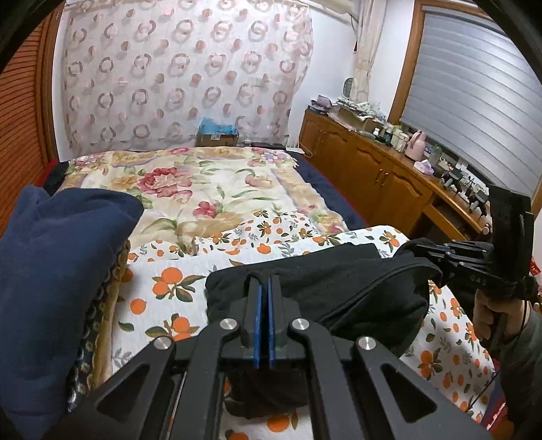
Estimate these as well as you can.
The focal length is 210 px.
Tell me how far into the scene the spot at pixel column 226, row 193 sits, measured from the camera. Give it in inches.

35.0 inches

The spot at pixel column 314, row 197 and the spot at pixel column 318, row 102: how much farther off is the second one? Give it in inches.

33.2 inches

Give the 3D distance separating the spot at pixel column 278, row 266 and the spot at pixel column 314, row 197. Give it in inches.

30.1 inches

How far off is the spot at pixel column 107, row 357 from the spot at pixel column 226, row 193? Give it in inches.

31.5 inches

